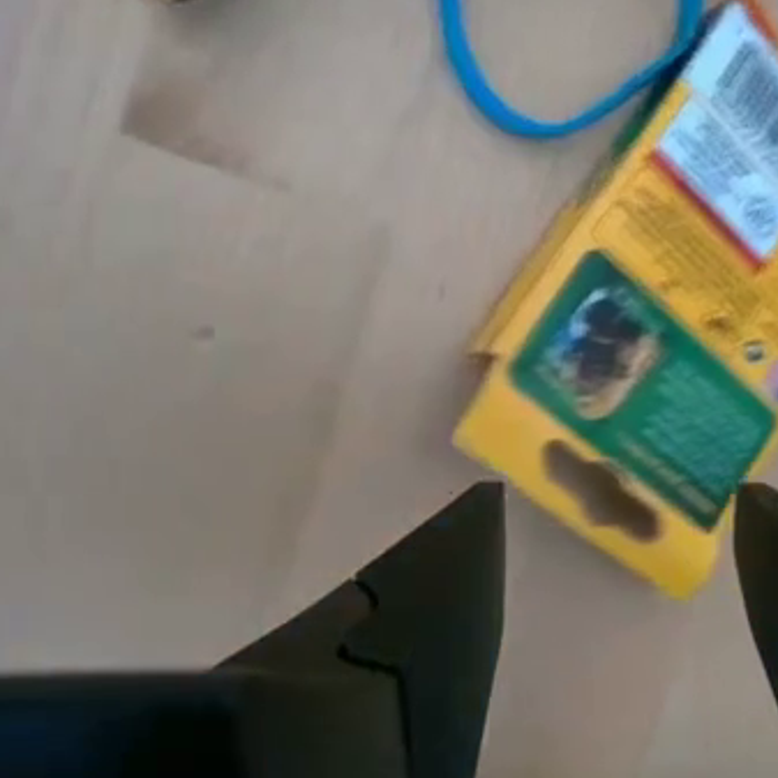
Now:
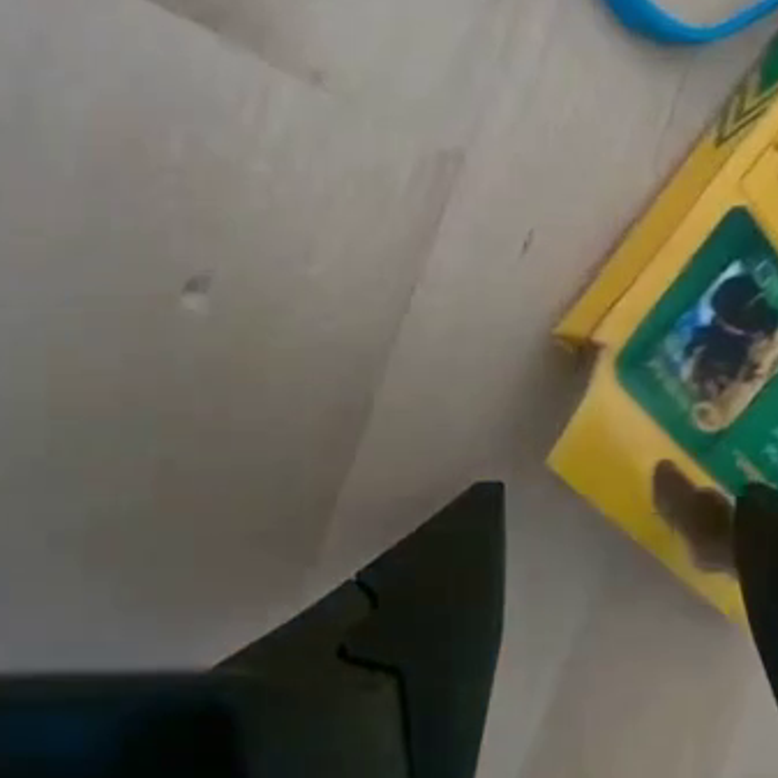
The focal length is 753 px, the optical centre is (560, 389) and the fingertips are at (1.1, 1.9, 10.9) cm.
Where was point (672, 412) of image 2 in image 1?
[559, 404]
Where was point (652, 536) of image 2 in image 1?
[548, 497]
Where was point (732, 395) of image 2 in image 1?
[611, 390]
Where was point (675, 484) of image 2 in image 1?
[566, 458]
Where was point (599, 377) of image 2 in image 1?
[493, 380]
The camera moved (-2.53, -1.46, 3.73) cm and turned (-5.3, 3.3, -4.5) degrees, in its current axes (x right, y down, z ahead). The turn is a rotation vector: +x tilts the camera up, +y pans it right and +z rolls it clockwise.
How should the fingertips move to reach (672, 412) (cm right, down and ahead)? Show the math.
Match in image 1: (559, 404)
Lens distortion: small
Without the rotation = (559, 404) rotated by (5.3, -3.3, 4.5) degrees = (517, 332)
Disparity in x = 517 − 672 = -155 px
Pixels from centre = 517 − 560 = -43 px
Depth = (focal length × move right − pixels from centre × move ahead) / disparity = (753 × (-2.53) − (-43) × 3.73) / (-155) = (-1905.09 − (-160.39)) / (-155) = -1744.7 / (-155) = 11.3 cm
Right of the camera = (x − centre x) × depth / focal length = (672 − 560) × 11.3 / 753 = 1.7 cm
Down from the camera = (y − centre y) × depth / focal length = (412 − 389) × 11.3 / 753 = 0.3 cm
From the fingertips = (right, down, depth) − fingertips = (1.7, 0.3, 11.3) − (1.1, 1.9, 10.9) = (0.6, -1.6, 0.4) cm
Is that point where the fingertips would close? maybe
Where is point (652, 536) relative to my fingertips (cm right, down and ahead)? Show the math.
Match in image 1: (548, 497)
Lens distortion: small
Without the rotation = (548, 497) rotated by (5.3, -3.3, 4.5) degrees = (499, 424)
Disparity in x = 499 − 652 = -153 px
Pixels from centre = 499 − 560 = -61 px
Depth = (focal length × move right − pixels from centre × move ahead) / disparity = (753 × (-2.53) − (-61) × 3.73) / (-153) = (-1905.09 − (-227.53)) / (-153) = -1677.56 / (-153) = 11.0 cm
Right of the camera = (x − centre x) × depth / focal length = (652 − 560) × 11.0 / 753 = 1.3 cm
Down from the camera = (y − centre y) × depth / focal length = (536 − 389) × 11.0 / 753 = 2.1 cm
From the fingertips = (right, down, depth) − fingertips = (1.3, 2.1, 11.0) − (1.1, 1.9, 10.9) = (0.2, 0.2, 0.1) cm
Is that point where the fingertips would close? yes
